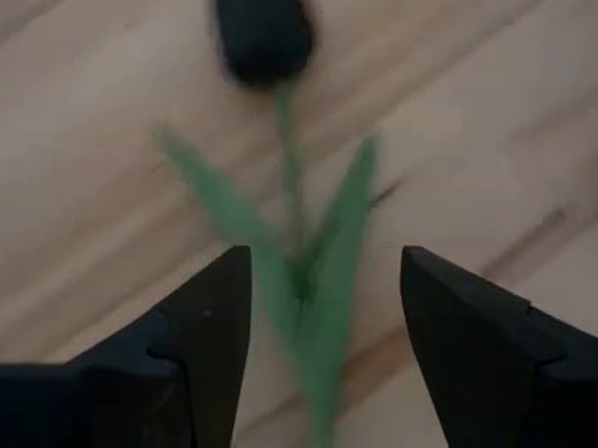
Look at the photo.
Input: Give the depth of the leafy stem at [313, 288] relative to the camera. A rough figure will do. Tell me briefly.
Output: Around 6 inches.
Input: vertical offset, wrist-cam image, gripper line to the leafy stem at [313, 288]
A rough figure will do. Answer in a sentence.
Output: Moving 1 inch down aligns it.
